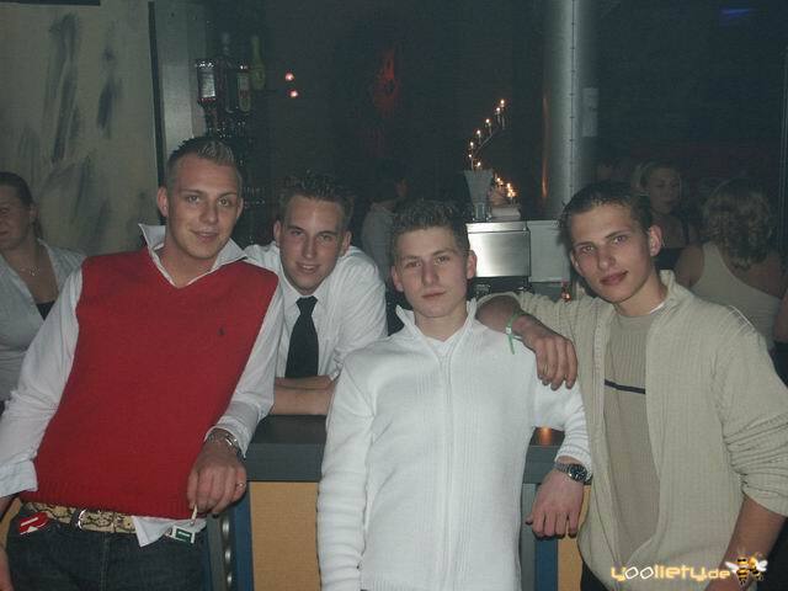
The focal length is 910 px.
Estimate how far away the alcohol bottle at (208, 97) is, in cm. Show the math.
Opposite edges: (205, 58), (210, 135)
True size: about 32.7 cm
Size in the image = sqrt((210 - 205)^2 + (135 - 58)^2) = 77 px
Distance = focal length * true size / size in the image = 910 * 32.7 / 77 = 386.5 cm
